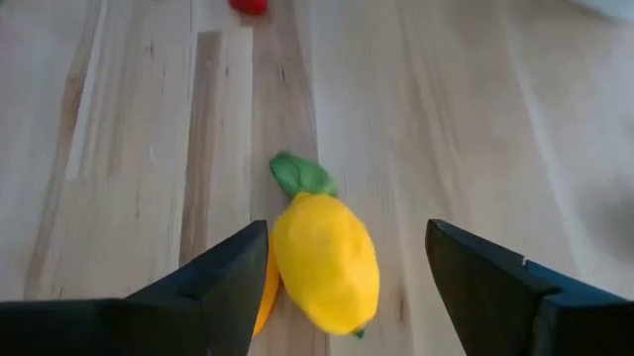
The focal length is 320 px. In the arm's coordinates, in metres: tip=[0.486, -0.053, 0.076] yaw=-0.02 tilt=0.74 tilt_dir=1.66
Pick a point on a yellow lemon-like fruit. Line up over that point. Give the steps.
Yellow lemon-like fruit: at (325, 259)
Where the gripper would land: (353, 249)
Offset right in the image ≈ -0.013 m
Offset up in the image ≈ -0.004 m
Image right, in the arm's axes = (cos(yaw), sin(yaw)) = (cos(-0.02), sin(-0.02)) = (1.000, -0.020)
Image up, in the arm's axes = (-sin(yaw), cos(yaw)) = (0.020, 1.000)
Move = offset right * image right + offset up * image up = -0.013 * (1.000, -0.020) + (-0.004) * (0.020, 1.000) = (-0.013, -0.004) m
Goal = tip + move = (0.486, -0.053) + (-0.013, -0.004) = (0.473, -0.057) m
Length of the move = sqrt((-0.013)^2 + (-0.004)^2) = 0.014 m
Already lined up (within 0.02 m)? 0.014 < 0.02, so yes
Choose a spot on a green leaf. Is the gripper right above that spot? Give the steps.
Green leaf: at (301, 177)
Where the gripper would land: (353, 249)
Offset right in the image ≈ -0.028 m
Offset up in the image ≈ 0.045 m
Image right, in the arm's axes = (cos(yaw), sin(yaw)) = (cos(-0.02), sin(-0.02)) = (1.000, -0.020)
Image up, in the arm's axes = (-sin(yaw), cos(yaw)) = (0.020, 1.000)
Move = offset right * image right + offset up * image up = -0.028 * (1.000, -0.020) + 0.045 * (0.020, 1.000) = (-0.027, 0.046) m
Goal = tip + move = (0.486, -0.053) + (-0.027, 0.046) = (0.459, -0.007) m
Length of the move = sqrt((-0.027)^2 + 0.046^2) = 0.053 m
Lined up (within 0.02 m)? 0.053 >= 0.02, so no
